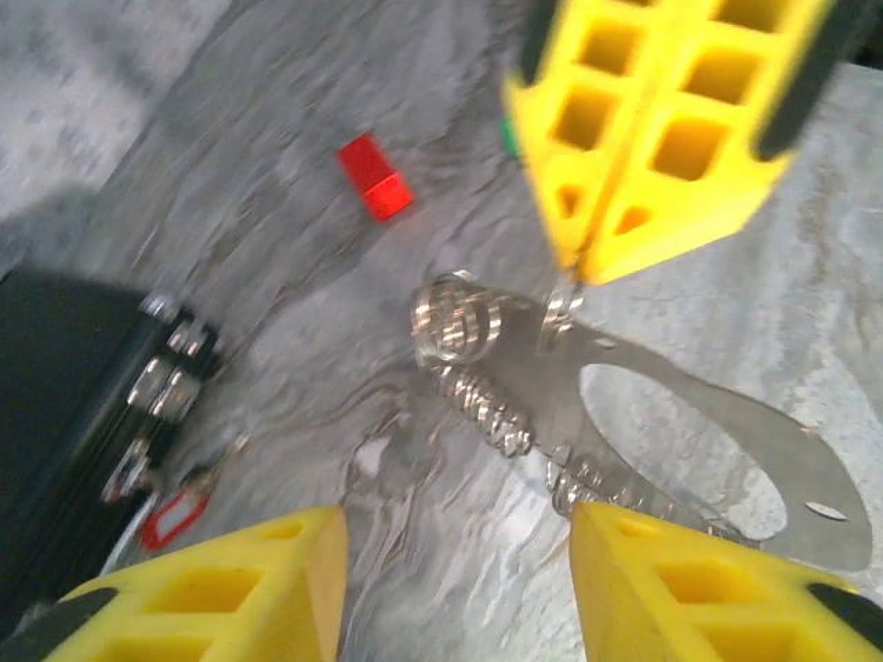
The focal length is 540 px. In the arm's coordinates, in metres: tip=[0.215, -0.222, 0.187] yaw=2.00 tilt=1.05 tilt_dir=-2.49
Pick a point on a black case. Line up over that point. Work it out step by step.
Black case: pixel (105, 366)
Where the gripper would land: (602, 616)
Offset right in the image ≈ -0.257 m
Offset up in the image ≈ 0.131 m
Image right, in the arm's axes = (cos(yaw), sin(yaw)) = (cos(2.00), sin(2.00)) = (-0.416, 0.909)
Image up, in the arm's axes = (-sin(yaw), cos(yaw)) = (-0.909, -0.416)
Move = offset right × image right + offset up × image up = -0.257 × (-0.416, 0.909) + 0.131 × (-0.909, -0.416) = (-0.012, -0.288) m
Goal = tip + move = (0.215, -0.222) + (-0.012, -0.288) = (0.203, -0.510) m
Length of the move = √((-0.012)² + (-0.288)²) = 0.288 m
Already lined up (within 0.02 m)? 0.288 ≥ 0.02, so no
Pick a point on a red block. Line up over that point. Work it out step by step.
Red block: pixel (381, 186)
Where the gripper would land: (602, 616)
Offset right in the image ≈ -0.105 m
Offset up in the image ≈ 0.260 m
Image right, in the arm's axes = (cos(yaw), sin(yaw)) = (cos(2.00), sin(2.00)) = (-0.416, 0.909)
Image up, in the arm's axes = (-sin(yaw), cos(yaw)) = (-0.909, -0.416)
Move = offset right × image right + offset up × image up = -0.105 × (-0.416, 0.909) + 0.260 × (-0.909, -0.416) = (-0.193, -0.204) m
Goal = tip + move = (0.215, -0.222) + (-0.193, -0.204) = (0.022, -0.426) m
Length of the move = √((-0.193)² + (-0.204)²) = 0.281 m
Already lined up (within 0.02 m)? 0.281 ≥ 0.02, so no
